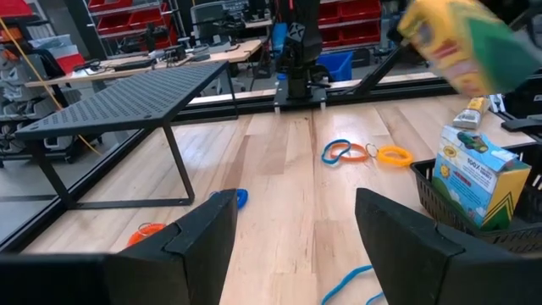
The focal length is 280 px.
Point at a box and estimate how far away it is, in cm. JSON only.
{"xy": [480, 174], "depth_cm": 22.8}
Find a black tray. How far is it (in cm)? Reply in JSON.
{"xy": [518, 238], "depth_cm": 24.0}
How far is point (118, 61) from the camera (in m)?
2.304
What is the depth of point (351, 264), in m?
0.273
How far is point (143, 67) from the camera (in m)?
1.942
